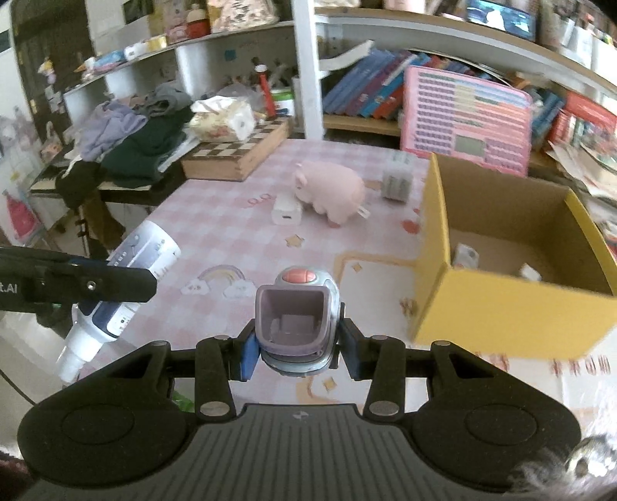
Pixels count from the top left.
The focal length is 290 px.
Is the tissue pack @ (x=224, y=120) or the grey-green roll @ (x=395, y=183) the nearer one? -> That would be the grey-green roll.
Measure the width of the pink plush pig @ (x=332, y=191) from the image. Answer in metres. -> Somewhere near 0.080 metres.
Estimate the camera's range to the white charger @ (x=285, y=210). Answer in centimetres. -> Depth: 41.8 centimetres.
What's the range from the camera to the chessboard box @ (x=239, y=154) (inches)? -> That's 20.8 inches.
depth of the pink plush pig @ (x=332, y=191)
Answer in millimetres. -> About 387 millimetres.
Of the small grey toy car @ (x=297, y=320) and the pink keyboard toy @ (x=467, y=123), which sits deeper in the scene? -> The pink keyboard toy is the farther one.
